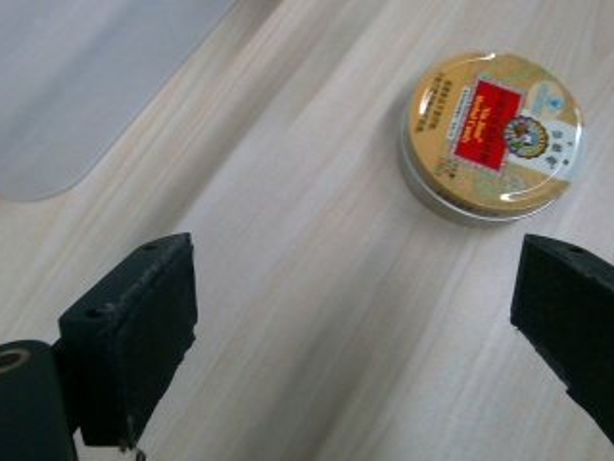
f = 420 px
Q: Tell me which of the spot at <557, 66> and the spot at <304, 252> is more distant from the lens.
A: the spot at <557, 66>
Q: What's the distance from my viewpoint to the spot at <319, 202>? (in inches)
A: approx. 6.9 inches
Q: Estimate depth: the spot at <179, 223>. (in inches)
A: approx. 6.8 inches
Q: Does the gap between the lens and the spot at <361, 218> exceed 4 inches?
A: yes
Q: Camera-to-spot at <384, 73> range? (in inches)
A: approx. 7.6 inches
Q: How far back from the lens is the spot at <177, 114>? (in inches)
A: approx. 7.4 inches
